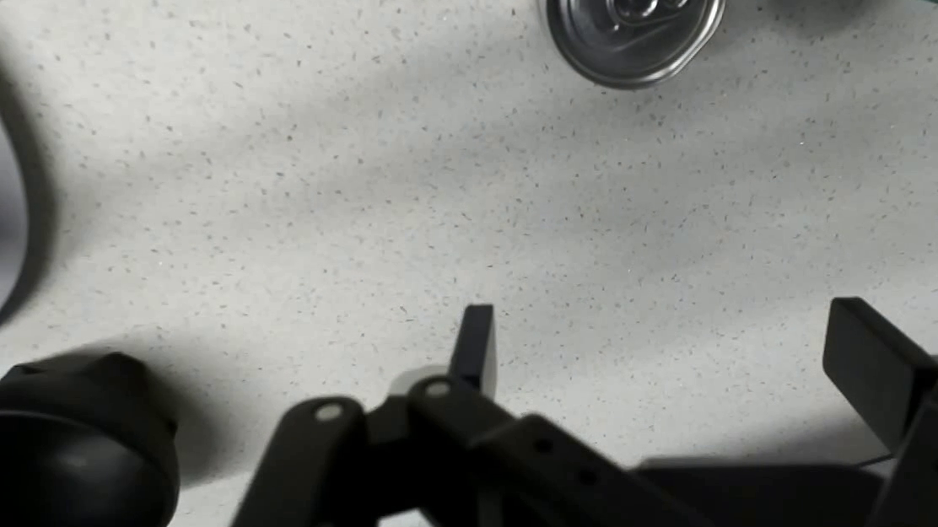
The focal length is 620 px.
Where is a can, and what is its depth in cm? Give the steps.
Location: (631, 11)
Edge pixels: (541, 24), (718, 24)
Apparent size = 718 − 541 = 177 px
Physical size ≈ 5.3 cm
Depth = focal length × physical size ÷ apparent size = 620 × 5.3 ÷ 177 = 18.6 cm
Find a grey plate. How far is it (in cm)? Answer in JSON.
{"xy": [13, 192], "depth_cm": 27.2}
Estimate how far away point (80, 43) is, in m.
0.257
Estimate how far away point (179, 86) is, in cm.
27.2
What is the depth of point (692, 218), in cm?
34.9
